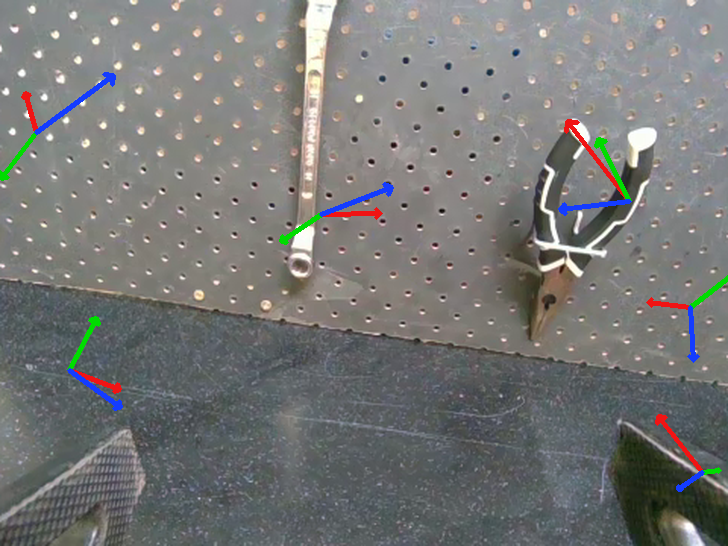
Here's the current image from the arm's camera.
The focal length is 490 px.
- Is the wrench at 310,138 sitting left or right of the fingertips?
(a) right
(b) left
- b
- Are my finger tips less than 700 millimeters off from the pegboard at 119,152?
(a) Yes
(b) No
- a
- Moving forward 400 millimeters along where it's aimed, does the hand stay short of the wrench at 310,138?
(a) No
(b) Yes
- a
